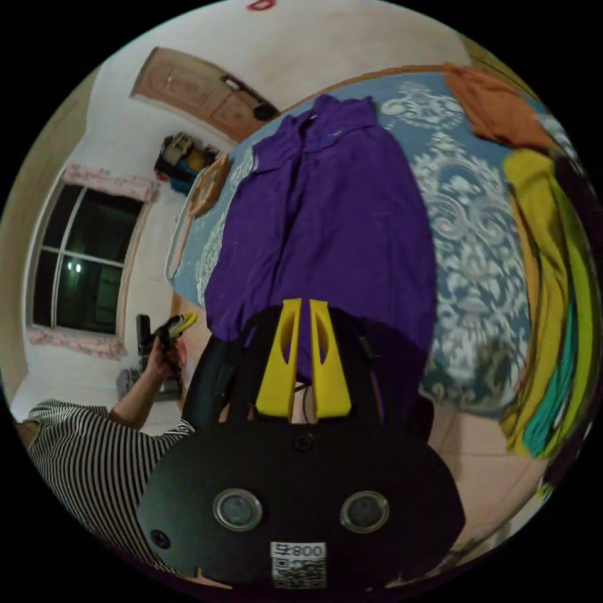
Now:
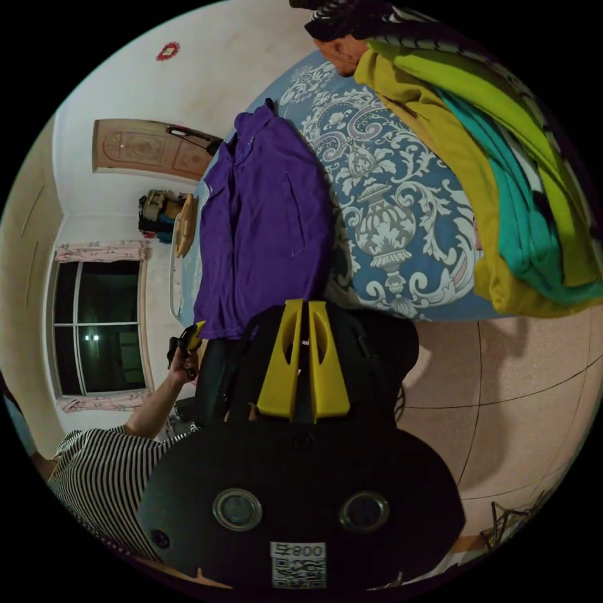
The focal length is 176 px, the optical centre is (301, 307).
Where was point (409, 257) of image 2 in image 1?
[472, 378]
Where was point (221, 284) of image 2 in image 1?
[250, 286]
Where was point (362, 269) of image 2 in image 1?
[436, 370]
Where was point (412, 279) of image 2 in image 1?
[466, 392]
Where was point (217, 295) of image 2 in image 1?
[240, 295]
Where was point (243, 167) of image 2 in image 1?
[317, 160]
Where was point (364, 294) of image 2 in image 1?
[428, 389]
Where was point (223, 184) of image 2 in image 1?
[276, 165]
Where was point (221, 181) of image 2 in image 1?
[274, 159]
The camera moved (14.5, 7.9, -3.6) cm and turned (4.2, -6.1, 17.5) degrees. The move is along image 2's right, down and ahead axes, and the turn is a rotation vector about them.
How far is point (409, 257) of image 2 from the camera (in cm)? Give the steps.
Same point in image 1: (472, 378)
Lens distortion: too large to triangulate
Depth: about 15.6 cm
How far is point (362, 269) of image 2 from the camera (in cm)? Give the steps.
Same point in image 1: (436, 370)
Lens distortion: too large to triangulate
Depth: about 19.3 cm
